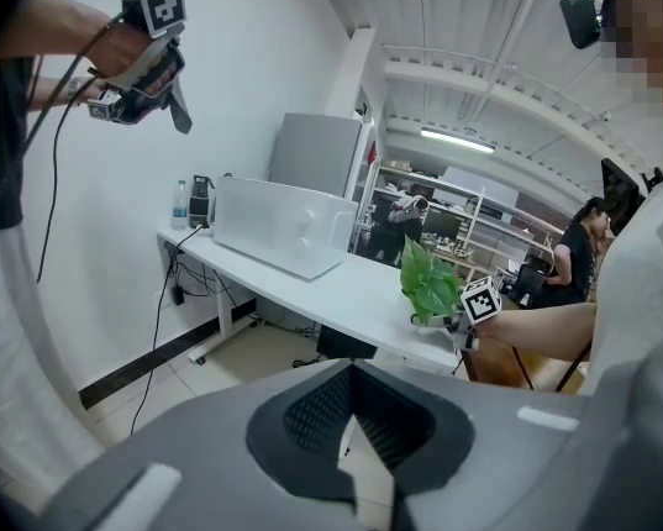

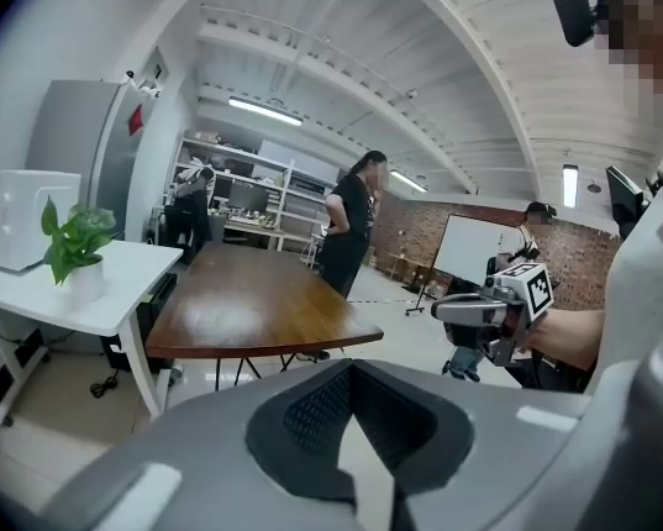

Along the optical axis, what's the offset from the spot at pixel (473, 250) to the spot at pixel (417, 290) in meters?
The difference in camera distance, the spot at pixel (417, 290) minus the spot at pixel (473, 250), is 2.04 m.
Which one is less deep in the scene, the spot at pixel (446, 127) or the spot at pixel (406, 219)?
Out of the spot at pixel (446, 127) and the spot at pixel (406, 219), closest to the camera is the spot at pixel (446, 127).
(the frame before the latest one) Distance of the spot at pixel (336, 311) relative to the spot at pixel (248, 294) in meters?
The spot at pixel (336, 311) lies at a distance from the spot at pixel (248, 294) of about 1.12 m.
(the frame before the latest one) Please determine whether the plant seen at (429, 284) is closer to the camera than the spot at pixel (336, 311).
yes
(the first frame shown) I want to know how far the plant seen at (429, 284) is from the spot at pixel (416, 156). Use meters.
The segment joining the plant seen at (429, 284) and the spot at pixel (416, 156) has a length of 4.38 m.
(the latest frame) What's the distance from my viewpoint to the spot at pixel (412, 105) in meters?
The image puts the spot at pixel (412, 105) at a depth of 1.98 m.
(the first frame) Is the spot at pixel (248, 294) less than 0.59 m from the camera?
no
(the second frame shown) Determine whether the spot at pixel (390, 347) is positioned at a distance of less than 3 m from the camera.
yes
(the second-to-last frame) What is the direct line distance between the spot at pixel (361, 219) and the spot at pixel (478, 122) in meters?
The distance from the spot at pixel (361, 219) to the spot at pixel (478, 122) is 2.62 m.
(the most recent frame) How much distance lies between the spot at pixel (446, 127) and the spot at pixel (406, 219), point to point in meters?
Straight-line distance, the spot at pixel (446, 127) to the spot at pixel (406, 219): 3.05 m.
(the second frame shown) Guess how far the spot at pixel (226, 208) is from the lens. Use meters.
The estimated depth of the spot at pixel (226, 208) from the camera is 2.61 m.
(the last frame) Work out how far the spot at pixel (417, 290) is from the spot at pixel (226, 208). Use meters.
From the spot at pixel (417, 290) to the spot at pixel (226, 208) it is 4.36 m.
